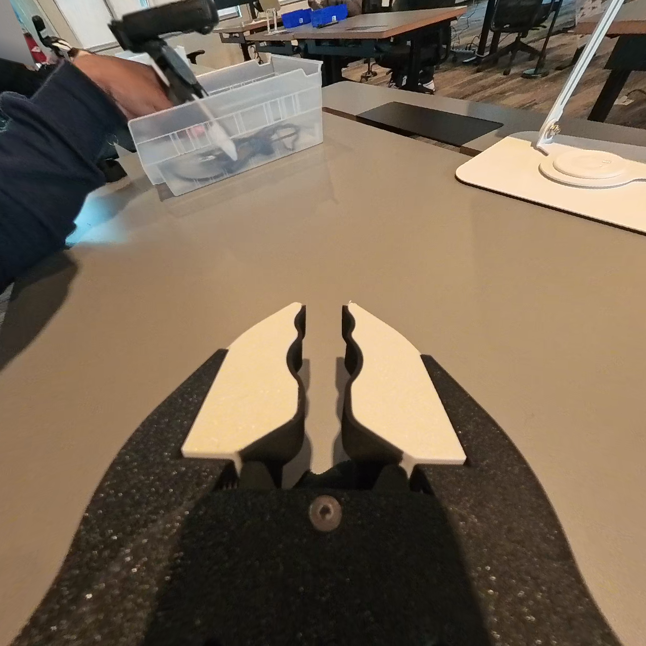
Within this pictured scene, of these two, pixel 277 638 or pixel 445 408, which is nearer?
pixel 277 638

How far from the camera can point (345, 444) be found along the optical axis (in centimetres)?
7.8

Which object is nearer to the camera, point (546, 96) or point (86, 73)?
point (86, 73)

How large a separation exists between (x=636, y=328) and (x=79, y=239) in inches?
23.53

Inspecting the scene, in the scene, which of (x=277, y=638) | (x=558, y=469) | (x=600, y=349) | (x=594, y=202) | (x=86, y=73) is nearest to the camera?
(x=277, y=638)

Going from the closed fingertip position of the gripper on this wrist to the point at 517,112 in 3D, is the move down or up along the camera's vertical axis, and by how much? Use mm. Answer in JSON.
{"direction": "up", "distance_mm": 327}

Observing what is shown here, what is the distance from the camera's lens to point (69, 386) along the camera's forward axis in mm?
221

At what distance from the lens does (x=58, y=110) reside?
313 mm

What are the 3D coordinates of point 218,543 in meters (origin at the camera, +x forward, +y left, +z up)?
(0.045, 0.018, -0.037)

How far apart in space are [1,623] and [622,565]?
11.42 inches

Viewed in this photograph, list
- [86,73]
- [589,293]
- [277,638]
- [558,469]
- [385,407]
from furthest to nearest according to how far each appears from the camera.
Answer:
[86,73]
[589,293]
[558,469]
[385,407]
[277,638]

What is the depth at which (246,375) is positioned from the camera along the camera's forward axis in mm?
84

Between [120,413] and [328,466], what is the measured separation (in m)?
0.157

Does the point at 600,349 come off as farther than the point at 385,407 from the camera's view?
Yes

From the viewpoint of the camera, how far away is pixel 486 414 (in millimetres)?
75

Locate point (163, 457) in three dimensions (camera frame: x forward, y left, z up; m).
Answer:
(0.062, 0.036, -0.031)

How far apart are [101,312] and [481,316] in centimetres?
35.1

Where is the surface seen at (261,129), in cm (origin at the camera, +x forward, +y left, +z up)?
(41.1, 9.4, 29.3)

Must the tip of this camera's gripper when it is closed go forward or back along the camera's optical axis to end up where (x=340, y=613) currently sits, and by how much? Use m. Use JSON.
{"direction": "back", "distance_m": 0.105}

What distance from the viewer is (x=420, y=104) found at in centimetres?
52.4

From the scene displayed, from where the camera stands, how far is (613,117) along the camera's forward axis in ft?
6.698

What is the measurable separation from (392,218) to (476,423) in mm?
272

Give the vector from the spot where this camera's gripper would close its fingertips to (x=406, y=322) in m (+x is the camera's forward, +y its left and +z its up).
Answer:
(0.067, -0.065, -0.008)

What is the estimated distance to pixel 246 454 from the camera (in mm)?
64

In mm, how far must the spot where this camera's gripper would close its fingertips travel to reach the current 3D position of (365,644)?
120

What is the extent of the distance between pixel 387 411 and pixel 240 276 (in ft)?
0.781

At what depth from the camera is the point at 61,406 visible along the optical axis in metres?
0.209
